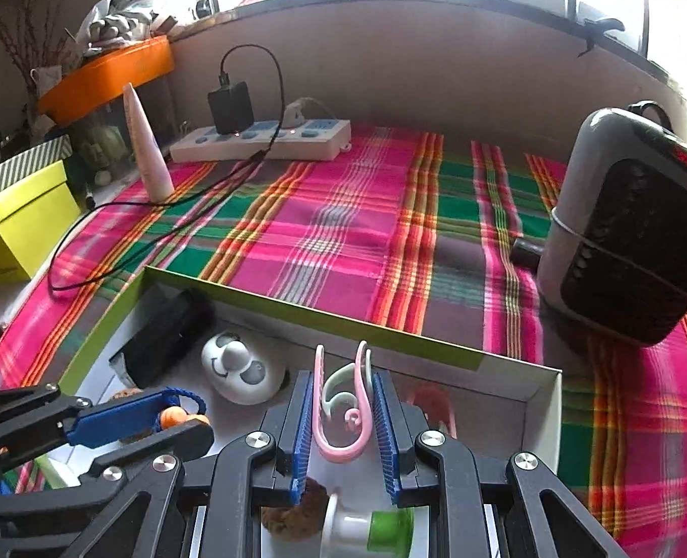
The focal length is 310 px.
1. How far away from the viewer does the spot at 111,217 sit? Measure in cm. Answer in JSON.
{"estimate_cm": 30.1}
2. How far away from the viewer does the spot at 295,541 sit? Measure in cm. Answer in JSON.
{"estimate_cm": 9.5}
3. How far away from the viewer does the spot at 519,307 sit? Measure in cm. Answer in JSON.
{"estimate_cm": 17.2}
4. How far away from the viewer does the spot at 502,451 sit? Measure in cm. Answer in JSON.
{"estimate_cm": 11.4}
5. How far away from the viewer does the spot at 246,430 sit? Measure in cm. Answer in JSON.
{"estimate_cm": 13.2}
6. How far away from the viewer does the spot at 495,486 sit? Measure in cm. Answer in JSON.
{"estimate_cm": 5.8}
